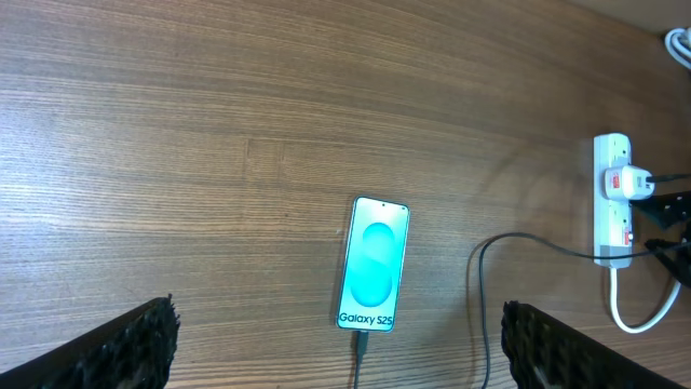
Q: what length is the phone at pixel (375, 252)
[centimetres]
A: 14.5 cm.
